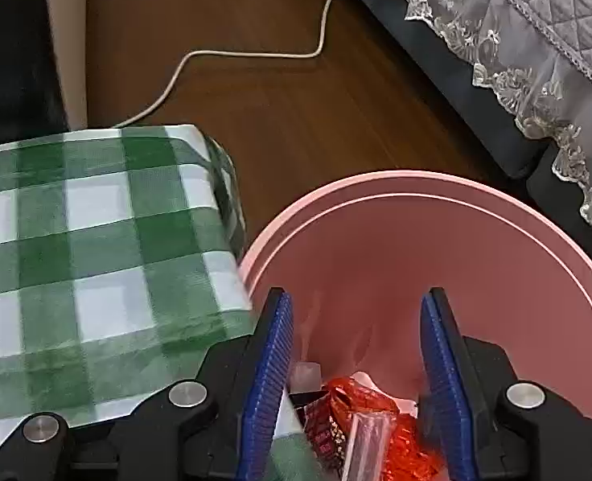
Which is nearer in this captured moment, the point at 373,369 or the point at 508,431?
the point at 508,431

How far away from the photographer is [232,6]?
3.038 ft

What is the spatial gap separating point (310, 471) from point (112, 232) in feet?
0.443

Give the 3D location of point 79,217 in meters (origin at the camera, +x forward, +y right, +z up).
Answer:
(0.222, -0.104, 0.008)

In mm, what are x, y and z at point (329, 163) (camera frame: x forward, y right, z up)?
(696, 47, 109)

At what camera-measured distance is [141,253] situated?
0.217 meters

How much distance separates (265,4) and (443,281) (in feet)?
2.613

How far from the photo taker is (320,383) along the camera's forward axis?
0.442 m

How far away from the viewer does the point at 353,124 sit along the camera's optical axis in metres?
0.752

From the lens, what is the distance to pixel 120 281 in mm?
207

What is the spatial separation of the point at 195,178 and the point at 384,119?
1.898 feet

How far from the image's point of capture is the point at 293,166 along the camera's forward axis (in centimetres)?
68.5

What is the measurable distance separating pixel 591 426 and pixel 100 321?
0.182m

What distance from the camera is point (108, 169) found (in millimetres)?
241

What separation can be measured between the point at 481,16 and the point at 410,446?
1.791 feet

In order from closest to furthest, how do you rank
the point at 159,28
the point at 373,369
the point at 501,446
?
1. the point at 501,446
2. the point at 373,369
3. the point at 159,28

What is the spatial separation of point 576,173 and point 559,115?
0.074 meters

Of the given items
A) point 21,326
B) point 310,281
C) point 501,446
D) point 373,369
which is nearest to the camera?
point 501,446

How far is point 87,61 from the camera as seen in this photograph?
0.766 metres

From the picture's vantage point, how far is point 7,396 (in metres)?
0.169

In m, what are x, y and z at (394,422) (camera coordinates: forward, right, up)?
(0.425, 0.085, -0.168)

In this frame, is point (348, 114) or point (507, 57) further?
point (348, 114)
